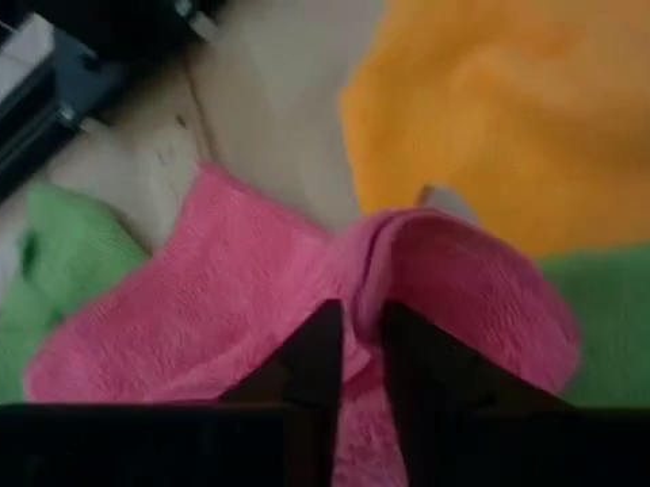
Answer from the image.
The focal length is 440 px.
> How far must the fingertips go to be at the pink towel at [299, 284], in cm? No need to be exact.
My estimate: 8 centimetres.
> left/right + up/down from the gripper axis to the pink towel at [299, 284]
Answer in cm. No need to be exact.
It's 2 centimetres left and 2 centimetres down in the gripper's frame.
